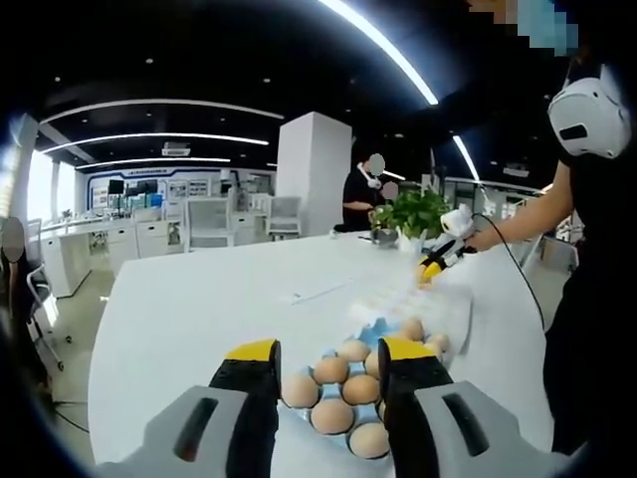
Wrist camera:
By my estimate, the surface at x=301, y=164 is 3.4 m from the camera.
From the viewpoint, the surface at x=322, y=66 is farther than the surface at x=329, y=374 by approximately 1.9 m.
For the surface at x=386, y=358 versus the surface at x=496, y=321, the deeper object is the surface at x=496, y=321.
The photo places the surface at x=320, y=204 at a depth of 3.5 m.
